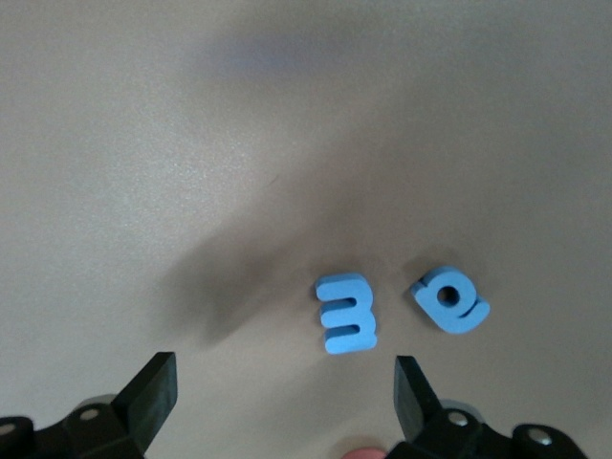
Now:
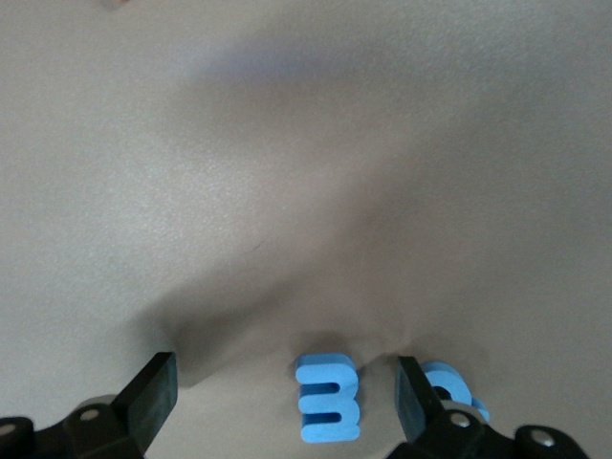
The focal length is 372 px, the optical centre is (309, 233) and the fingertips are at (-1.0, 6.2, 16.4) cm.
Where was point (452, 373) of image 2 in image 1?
[458, 273]
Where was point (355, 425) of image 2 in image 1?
[372, 334]
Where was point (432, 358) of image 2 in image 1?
[439, 263]
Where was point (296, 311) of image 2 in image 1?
[313, 237]
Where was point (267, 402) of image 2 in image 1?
[292, 323]
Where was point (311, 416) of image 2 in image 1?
[333, 330]
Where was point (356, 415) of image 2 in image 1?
[372, 325]
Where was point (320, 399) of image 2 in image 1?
[340, 313]
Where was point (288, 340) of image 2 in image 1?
[307, 265]
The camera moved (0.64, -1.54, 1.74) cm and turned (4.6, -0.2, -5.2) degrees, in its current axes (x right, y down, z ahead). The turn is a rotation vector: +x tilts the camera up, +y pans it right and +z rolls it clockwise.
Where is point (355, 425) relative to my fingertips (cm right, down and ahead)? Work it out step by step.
Match in image 1: (372, 334)
Lens distortion: small
Corrected for the turn = (372, 334) rotated by (-4.6, 0.2, 5.2) degrees = (364, 372)
Disparity in y = 372 - 425 = -53 px
Pixels from centre = 372 - 233 = 139 px
Depth = (focal length · move down - pixels from centre · move ahead) / disparity = (372 · (-1.54) - 139 · 1.74) / (-53) = (-572.88 - 241.86) / (-53) = -814.74 / (-53) = 15.4 cm
Right of the camera = (x - centre x) · depth / focal length = (355 - 309) · 15.4 / 372 = 1.9 cm
Down from the camera = (y - centre y) · depth / focal length = (425 - 233) · 15.4 / 372 = 7.9 cm
From the fingertips = (right, down, depth) - fingertips = (1.9, 7.9, 15.4) - (-1.0, 6.2, 16.4) = (2.9, 1.7, -1.0) cm
Is that point where the fingertips would close? maybe
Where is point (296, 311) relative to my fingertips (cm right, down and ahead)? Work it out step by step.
Match in image 1: (313, 237)
Lens distortion: small
Corrected for the turn = (313, 237) rotated by (-4.6, 0.2, 5.2) degrees = (313, 267)
Disparity in y = 267 - 311 = -44 px
Pixels from centre = 267 - 233 = 34 px
Depth = (focal length · move down - pixels from centre · move ahead) / disparity = (372 · (-1.54) - 34 · 1.74) / (-44) = (-572.88 - 59.16) / (-44) = -632.04 / (-44) = 14.4 cm
Right of the camera = (x - centre x) · depth / focal length = (296 - 309) · 14.4 / 372 = -0.5 cm
Down from the camera = (y - centre y) · depth / focal length = (311 - 233) · 14.4 / 372 = 3.0 cm
From the fingertips = (right, down, depth) - fingertips = (-0.5, 3.0, 14.4) - (-1.0, 6.2, 16.4) = (0.5, -3.2, -2.0) cm
Is that point where the fingertips would close? no
